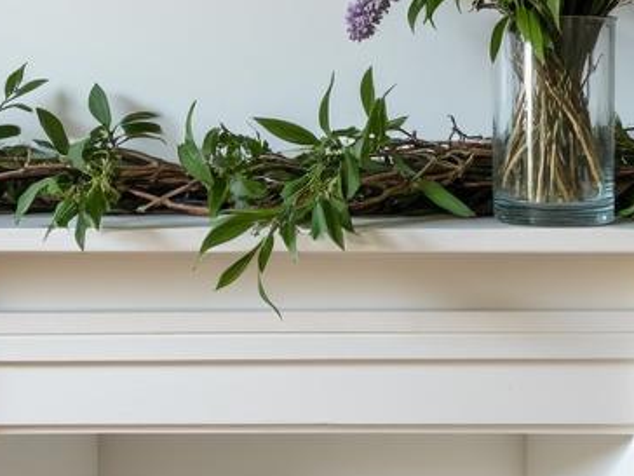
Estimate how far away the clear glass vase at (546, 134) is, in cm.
180.8
